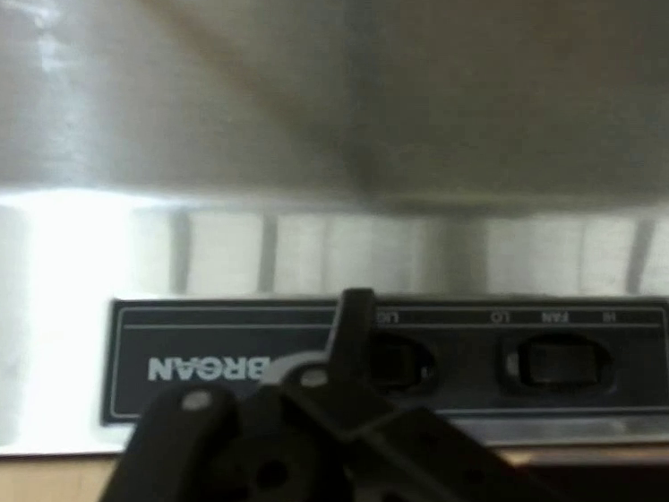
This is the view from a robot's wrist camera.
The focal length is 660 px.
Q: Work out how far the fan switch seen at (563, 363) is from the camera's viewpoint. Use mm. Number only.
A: 160
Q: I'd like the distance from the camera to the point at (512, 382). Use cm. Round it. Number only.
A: 16
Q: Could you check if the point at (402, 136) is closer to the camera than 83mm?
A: No
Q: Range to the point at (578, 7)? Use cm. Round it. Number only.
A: 12
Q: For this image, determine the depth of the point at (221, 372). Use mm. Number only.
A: 171
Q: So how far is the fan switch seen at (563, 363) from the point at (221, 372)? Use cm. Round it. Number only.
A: 9
